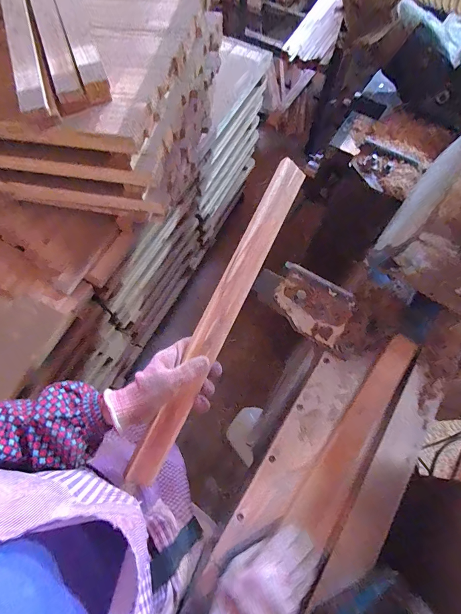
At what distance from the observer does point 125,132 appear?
0.511m

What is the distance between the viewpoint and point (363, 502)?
454mm

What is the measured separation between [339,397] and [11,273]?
2.767 feet

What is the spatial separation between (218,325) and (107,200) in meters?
0.434

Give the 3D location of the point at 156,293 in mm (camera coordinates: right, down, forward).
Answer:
(-282, -47, 1127)

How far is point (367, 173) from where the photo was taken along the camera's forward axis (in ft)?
2.386

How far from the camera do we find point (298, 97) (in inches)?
71.80

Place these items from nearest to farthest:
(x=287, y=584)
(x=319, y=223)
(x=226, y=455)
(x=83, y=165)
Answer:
(x=287, y=584)
(x=83, y=165)
(x=319, y=223)
(x=226, y=455)

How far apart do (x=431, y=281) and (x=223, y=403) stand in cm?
101.5

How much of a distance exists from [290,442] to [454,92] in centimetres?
83.9

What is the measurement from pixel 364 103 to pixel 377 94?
0.115 feet

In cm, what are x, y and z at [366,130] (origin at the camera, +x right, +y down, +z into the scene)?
(32.2, -41.8, 78.0)

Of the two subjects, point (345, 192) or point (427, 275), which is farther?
point (345, 192)

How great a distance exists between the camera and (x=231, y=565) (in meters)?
0.395

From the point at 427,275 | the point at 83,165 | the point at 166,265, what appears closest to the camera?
the point at 427,275

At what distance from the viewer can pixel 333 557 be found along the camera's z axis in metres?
0.425

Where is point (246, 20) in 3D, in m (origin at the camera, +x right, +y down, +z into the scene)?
(0.070, -1.377, 1.582)

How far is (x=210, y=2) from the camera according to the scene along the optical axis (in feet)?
2.228

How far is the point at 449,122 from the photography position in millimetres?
765

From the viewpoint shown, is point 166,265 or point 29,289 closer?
point 29,289

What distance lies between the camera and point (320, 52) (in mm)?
1456

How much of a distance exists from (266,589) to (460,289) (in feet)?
1.676
